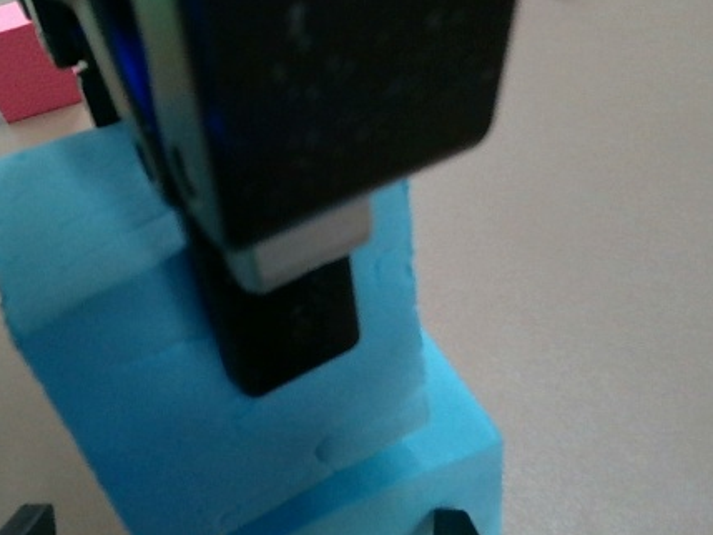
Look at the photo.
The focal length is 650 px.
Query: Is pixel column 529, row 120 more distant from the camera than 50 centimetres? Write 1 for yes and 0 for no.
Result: 0
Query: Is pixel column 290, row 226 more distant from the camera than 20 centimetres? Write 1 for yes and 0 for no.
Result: 0
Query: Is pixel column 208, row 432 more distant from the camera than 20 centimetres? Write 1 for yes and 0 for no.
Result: 0
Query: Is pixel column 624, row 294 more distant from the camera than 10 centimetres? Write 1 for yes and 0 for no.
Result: 1
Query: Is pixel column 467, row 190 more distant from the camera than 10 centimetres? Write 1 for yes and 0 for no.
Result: 1
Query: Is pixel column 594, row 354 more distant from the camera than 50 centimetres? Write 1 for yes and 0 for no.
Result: 0
